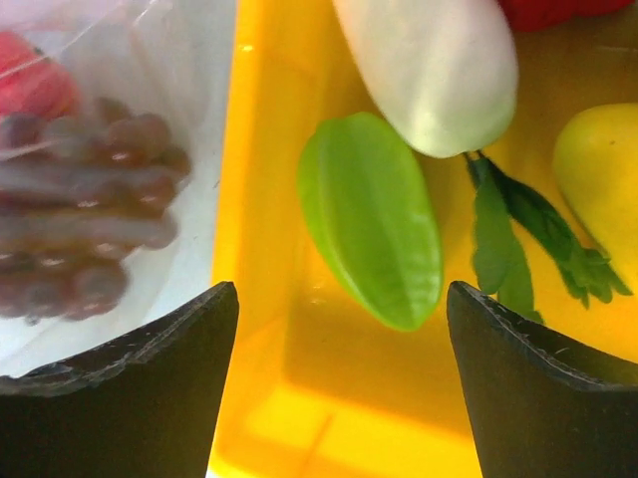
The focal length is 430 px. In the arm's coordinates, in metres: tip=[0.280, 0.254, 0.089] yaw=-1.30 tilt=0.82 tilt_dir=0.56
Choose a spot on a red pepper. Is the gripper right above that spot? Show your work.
Red pepper: at (531, 22)
Going straight down, the gripper lands at: (357, 279)
Error right in the image ≈ 0.063 m
Error up in the image ≈ 0.099 m
Image right, in the arm's axes = (cos(yaw), sin(yaw)) = (cos(-1.30), sin(-1.30)) = (0.267, -0.964)
Image up, in the arm's axes = (-sin(yaw), cos(yaw)) = (0.964, 0.267)
Move = error right × image right + error up × image up = 0.063 × (0.267, -0.964) + 0.099 × (0.964, 0.267) = (0.112, -0.034) m
Target = tip + move = (0.280, 0.254) + (0.112, -0.034) = (0.392, 0.220) m
Distance to move = √(0.112² + (-0.034)²) = 0.117 m
Lined up (within 0.02 m)? 0.117 ≥ 0.02, so no
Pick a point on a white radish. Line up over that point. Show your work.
White radish: at (432, 47)
Going straight down, the gripper lands at: (357, 279)
Error right in the image ≈ 0.029 m
Error up in the image ≈ 0.084 m
Image right, in the arm's axes = (cos(yaw), sin(yaw)) = (cos(-1.30), sin(-1.30)) = (0.267, -0.964)
Image up, in the arm's axes = (-sin(yaw), cos(yaw)) = (0.964, 0.267)
Move = error right × image right + error up × image up = 0.029 × (0.267, -0.964) + 0.084 × (0.964, 0.267) = (0.089, -0.006) m
Target = tip + move = (0.280, 0.254) + (0.089, -0.006) = (0.369, 0.248) m
Distance to move = √(0.089² + (-0.006)²) = 0.089 m
Lined up to begin with (within 0.02 m)? 0.089 ≥ 0.02, so no
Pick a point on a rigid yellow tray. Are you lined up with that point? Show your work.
Rigid yellow tray: at (344, 398)
Going straight down, the gripper lands at: (357, 279)
Error right in the image ≈ -0.021 m
Error up in the image ≈ -0.077 m
Image right, in the arm's axes = (cos(yaw), sin(yaw)) = (cos(-1.30), sin(-1.30)) = (0.267, -0.964)
Image up, in the arm's axes = (-sin(yaw), cos(yaw)) = (0.964, 0.267)
Move = error right × image right + error up × image up = -0.021 × (0.267, -0.964) + (-0.077) × (0.964, 0.267) = (-0.080, 0.000) m
Target = tip + move = (0.280, 0.254) + (-0.080, 0.000) = (0.200, 0.254) m
Distance to move = √((-0.080)² + 0.000²) = 0.080 m
Lined up (within 0.02 m)? 0.080 ≥ 0.02, so no
